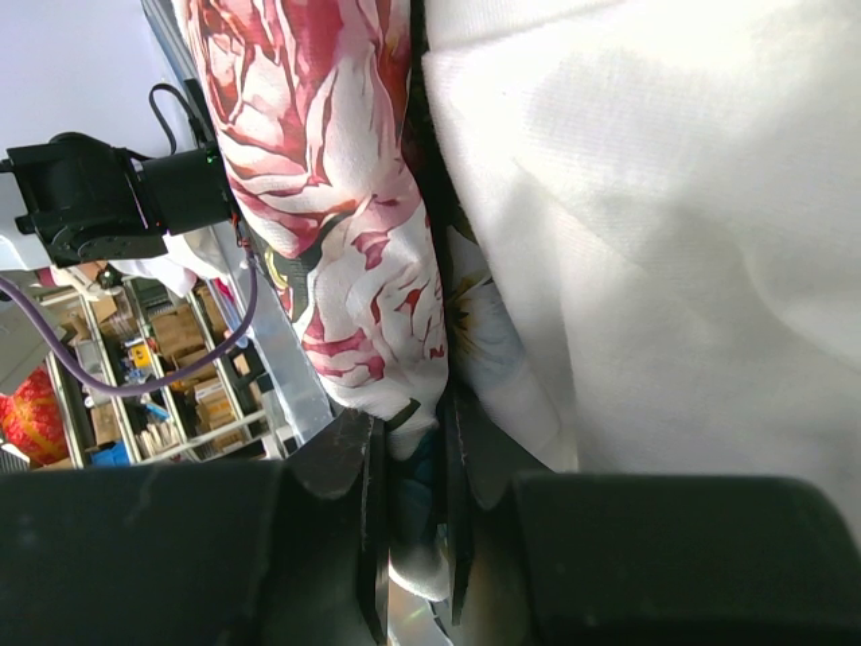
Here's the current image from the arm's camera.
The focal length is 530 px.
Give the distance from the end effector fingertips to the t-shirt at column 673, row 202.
3.6 inches from the fingertips.

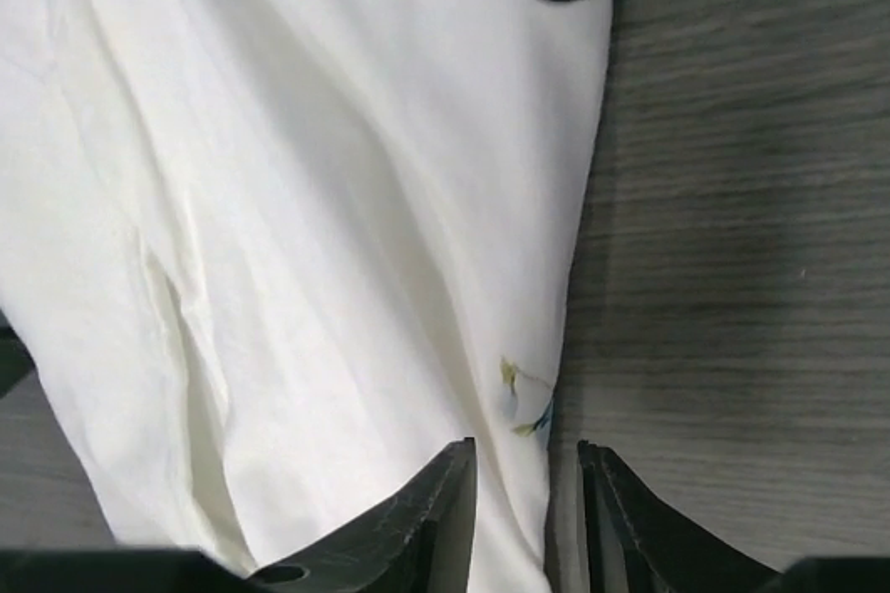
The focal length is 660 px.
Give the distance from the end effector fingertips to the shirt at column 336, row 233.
2.6 inches from the fingertips.

